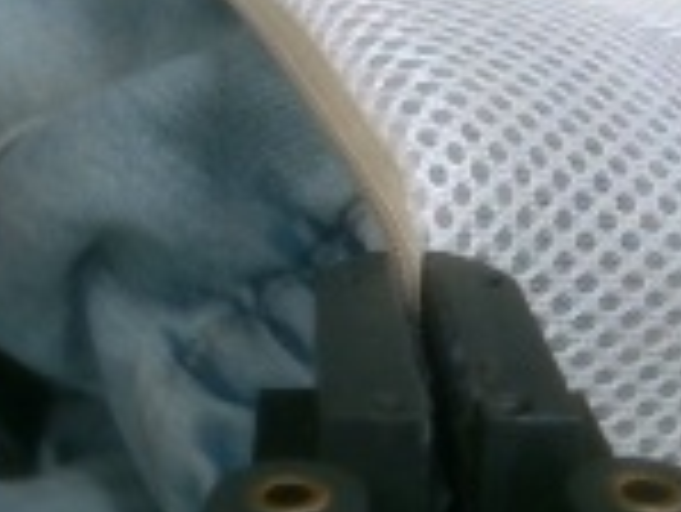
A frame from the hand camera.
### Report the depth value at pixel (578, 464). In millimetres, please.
76 millimetres

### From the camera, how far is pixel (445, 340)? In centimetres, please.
9.0 centimetres

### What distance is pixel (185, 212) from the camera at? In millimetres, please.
166 millimetres

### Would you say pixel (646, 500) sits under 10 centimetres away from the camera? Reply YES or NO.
YES

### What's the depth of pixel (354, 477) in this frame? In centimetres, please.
7.1 centimetres

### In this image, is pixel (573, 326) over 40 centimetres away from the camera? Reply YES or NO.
NO

